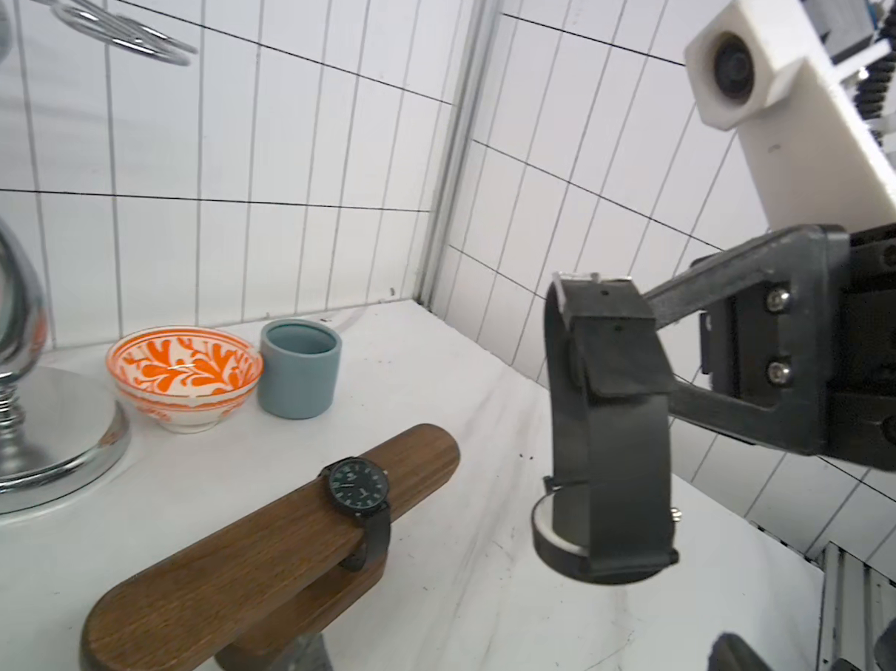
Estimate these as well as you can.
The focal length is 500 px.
- For an observer way out past the black watch and the blue-grey cup, facing the camera, which would be the background object, the black watch or the blue-grey cup?
- The black watch.
- Suppose a robot must pull the blue-grey cup, not push it, so it ends up further off-centre in the image. Which side of the blue-grey cup should the gripper hold, right or left?
- Left.
- For someone behind the camera facing the same way, is the blue-grey cup on their left-hand side?
- Yes.
- Does the black watch miss out on being the less distant of it and the blue-grey cup from the lens?
- No.
